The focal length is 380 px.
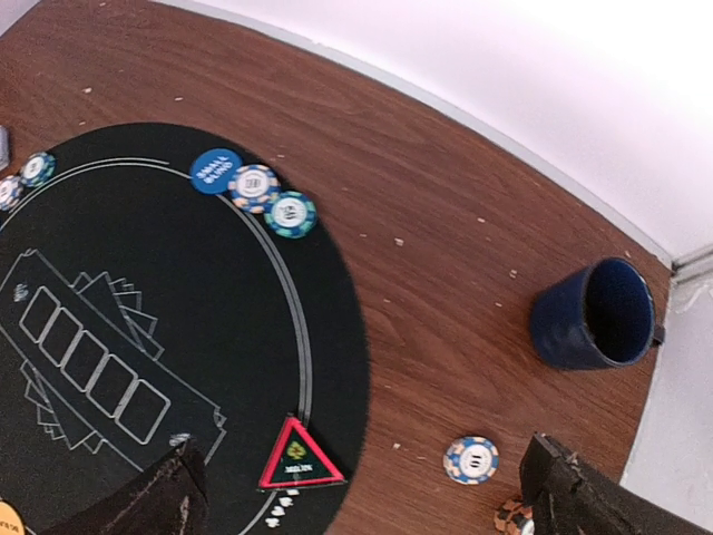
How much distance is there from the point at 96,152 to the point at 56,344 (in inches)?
7.81

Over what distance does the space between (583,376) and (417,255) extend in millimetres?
204

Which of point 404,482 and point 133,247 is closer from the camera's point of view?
point 404,482

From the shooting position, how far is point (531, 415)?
0.974 feet

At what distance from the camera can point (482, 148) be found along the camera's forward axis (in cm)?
37.8

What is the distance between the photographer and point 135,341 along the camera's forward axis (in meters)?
0.270

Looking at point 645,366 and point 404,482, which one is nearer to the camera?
point 404,482

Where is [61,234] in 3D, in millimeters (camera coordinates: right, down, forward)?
(-290, -29, 285)

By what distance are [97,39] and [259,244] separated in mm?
410

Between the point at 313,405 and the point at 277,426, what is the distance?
33 millimetres

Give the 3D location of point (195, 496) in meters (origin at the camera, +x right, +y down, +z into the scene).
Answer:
(-0.045, 0.063, 0.083)

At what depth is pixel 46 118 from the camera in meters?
0.322

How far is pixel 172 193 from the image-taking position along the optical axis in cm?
31.3

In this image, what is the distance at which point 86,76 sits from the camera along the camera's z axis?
34.6cm

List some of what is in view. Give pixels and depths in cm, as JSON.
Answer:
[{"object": "blue button", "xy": [215, 171], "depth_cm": 32.1}, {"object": "dark blue cup", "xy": [594, 314], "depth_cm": 31.5}, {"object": "red triangle marker", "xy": [299, 457], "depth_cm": 25.8}]

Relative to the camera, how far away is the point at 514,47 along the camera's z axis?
0.962 ft

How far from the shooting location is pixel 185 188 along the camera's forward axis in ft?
1.038
